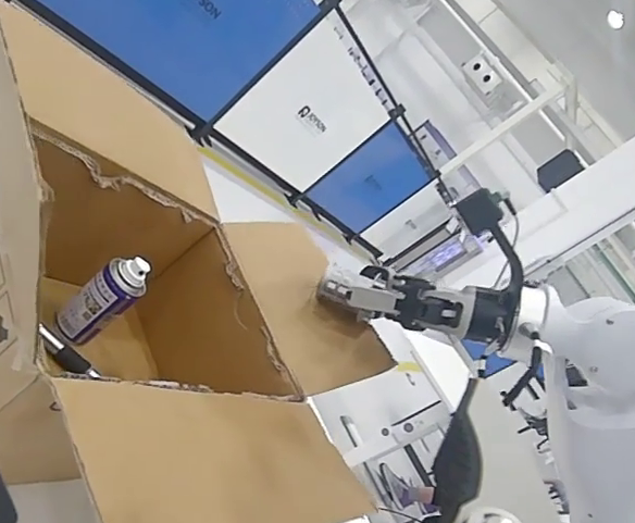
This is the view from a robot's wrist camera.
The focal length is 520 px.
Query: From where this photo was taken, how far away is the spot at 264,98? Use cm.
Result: 353.8 cm
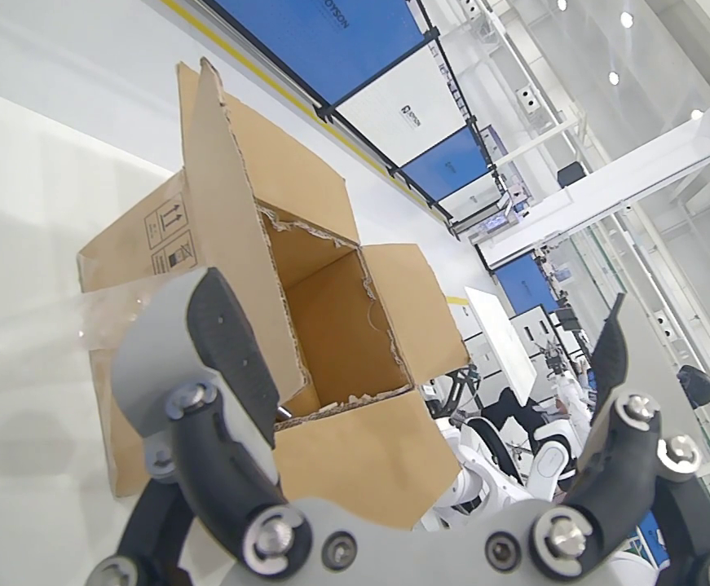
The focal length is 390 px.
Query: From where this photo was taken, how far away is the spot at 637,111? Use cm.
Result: 541.9 cm
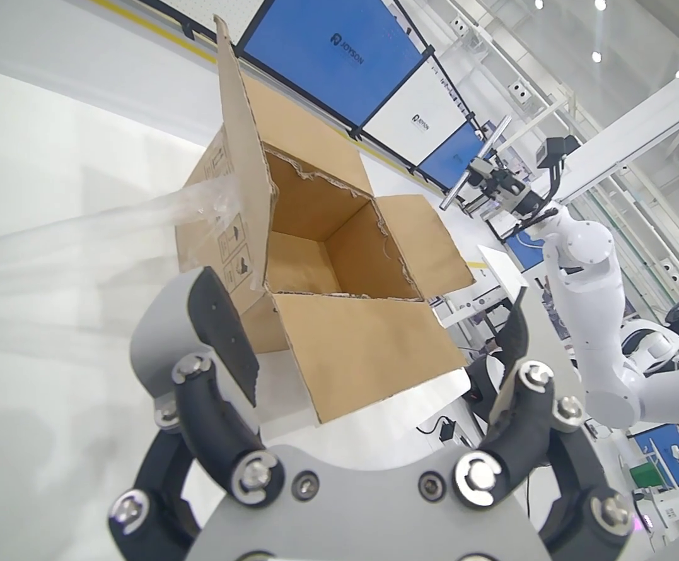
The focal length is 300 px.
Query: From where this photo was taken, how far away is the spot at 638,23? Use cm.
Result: 358.3 cm
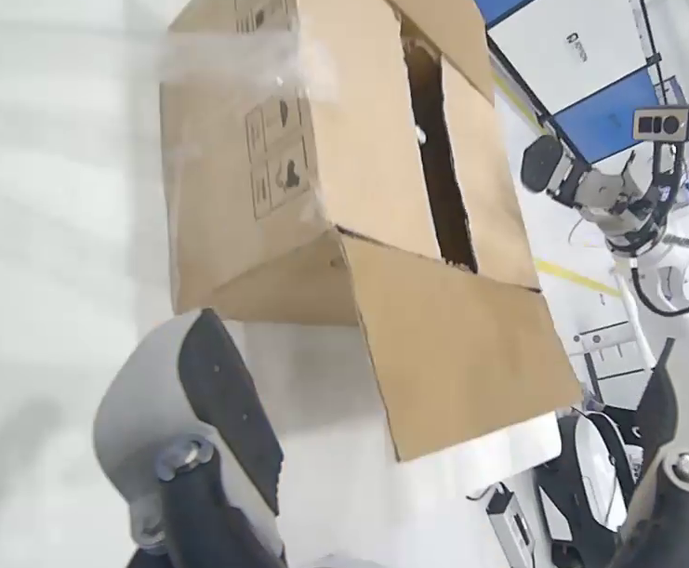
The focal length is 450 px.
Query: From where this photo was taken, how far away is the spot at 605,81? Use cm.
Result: 351.7 cm
